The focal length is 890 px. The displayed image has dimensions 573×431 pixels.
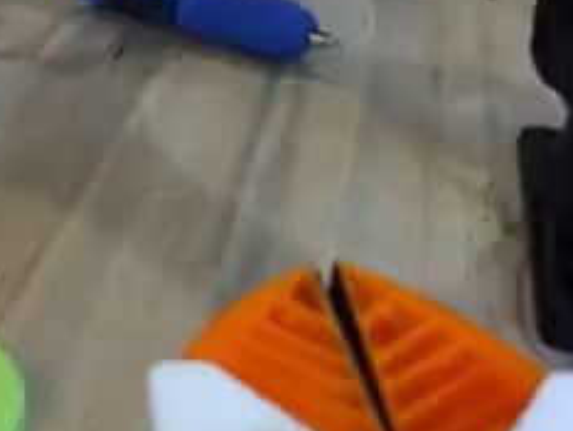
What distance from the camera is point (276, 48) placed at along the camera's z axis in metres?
0.649

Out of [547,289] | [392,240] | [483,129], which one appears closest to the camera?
[547,289]

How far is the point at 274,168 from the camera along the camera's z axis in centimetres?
54.7

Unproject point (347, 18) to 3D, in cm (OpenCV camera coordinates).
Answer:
(4.7, -15.8, 74.6)

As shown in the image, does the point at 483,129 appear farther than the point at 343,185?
Yes

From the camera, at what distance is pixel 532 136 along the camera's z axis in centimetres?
59.0

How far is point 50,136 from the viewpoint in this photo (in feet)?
1.815

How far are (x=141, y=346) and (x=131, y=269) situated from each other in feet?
0.187

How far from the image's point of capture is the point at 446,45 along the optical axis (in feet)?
2.341

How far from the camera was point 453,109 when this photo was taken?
2.070 feet

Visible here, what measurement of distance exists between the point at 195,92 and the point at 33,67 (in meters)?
0.121

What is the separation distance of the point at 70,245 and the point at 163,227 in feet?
0.173

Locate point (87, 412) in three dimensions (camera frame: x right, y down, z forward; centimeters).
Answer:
(-8.4, 8.4, 37.0)

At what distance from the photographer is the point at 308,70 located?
663mm

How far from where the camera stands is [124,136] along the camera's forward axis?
561mm

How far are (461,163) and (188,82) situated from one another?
0.628 feet

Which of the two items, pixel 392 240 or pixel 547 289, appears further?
pixel 392 240

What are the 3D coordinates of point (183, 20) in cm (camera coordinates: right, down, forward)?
(-7.8, -14.5, 67.2)

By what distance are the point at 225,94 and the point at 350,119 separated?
0.283ft

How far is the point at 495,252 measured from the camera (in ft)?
1.638

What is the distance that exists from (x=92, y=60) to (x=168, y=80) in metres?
0.064

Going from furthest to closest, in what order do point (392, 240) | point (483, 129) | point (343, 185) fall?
point (483, 129) → point (343, 185) → point (392, 240)

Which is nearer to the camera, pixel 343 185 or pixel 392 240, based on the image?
pixel 392 240
